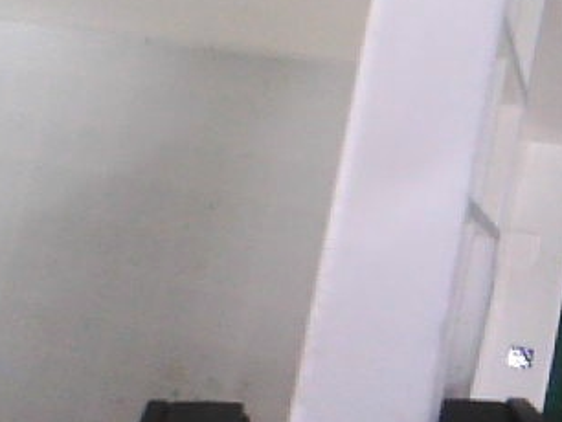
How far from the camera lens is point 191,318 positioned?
1.162 ft

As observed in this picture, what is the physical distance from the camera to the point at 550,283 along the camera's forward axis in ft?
0.993

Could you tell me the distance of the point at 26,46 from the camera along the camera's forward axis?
1.269 feet

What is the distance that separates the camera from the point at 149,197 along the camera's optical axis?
0.367m

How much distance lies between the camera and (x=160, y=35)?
1.202ft

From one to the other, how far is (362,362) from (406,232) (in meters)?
0.015

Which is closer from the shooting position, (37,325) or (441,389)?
(441,389)

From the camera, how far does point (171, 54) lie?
0.370m

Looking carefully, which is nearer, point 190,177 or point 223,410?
point 223,410

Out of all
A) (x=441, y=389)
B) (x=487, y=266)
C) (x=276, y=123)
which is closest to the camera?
(x=441, y=389)

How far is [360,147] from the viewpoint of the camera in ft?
0.325

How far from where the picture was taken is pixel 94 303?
0.366 m

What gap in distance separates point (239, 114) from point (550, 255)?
133 mm

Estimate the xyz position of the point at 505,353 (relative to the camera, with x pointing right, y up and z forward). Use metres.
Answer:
(0.075, -0.048, 0.299)

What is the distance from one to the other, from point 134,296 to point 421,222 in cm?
27.7

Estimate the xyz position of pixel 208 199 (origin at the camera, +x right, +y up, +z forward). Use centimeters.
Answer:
(-2.8, 0.5, 36.0)

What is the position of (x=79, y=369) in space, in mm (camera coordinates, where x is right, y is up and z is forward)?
(-79, -63, 362)

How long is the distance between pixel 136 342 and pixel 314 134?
10.7cm

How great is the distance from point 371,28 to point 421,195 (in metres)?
0.020

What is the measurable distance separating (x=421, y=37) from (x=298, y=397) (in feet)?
0.137

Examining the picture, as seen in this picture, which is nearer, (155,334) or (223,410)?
(223,410)

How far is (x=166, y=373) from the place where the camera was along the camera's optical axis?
35.2cm

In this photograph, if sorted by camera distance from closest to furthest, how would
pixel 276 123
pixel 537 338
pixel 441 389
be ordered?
pixel 441 389 → pixel 537 338 → pixel 276 123
